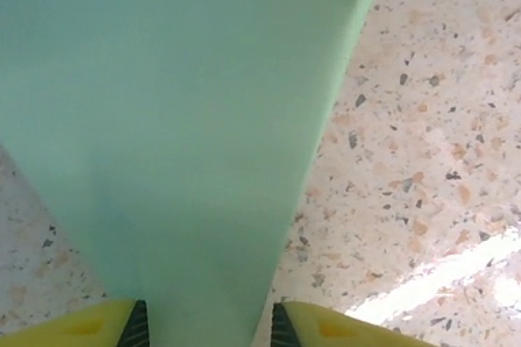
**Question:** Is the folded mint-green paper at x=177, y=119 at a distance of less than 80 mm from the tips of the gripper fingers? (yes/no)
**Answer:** Yes

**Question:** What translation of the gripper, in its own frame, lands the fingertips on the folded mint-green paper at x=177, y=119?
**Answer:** Left: 7 mm; up: 26 mm; forward: 30 mm

